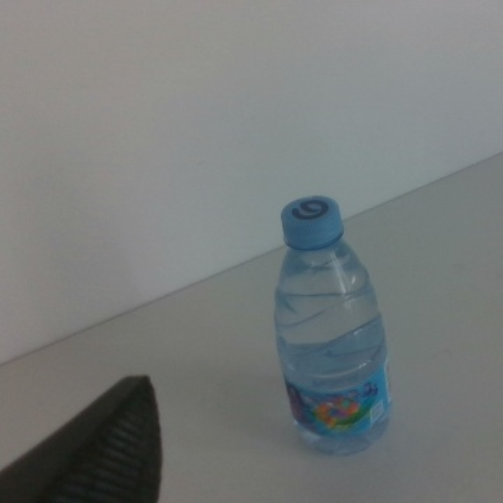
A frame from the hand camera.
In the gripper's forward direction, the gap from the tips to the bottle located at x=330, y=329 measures 0.22 metres.
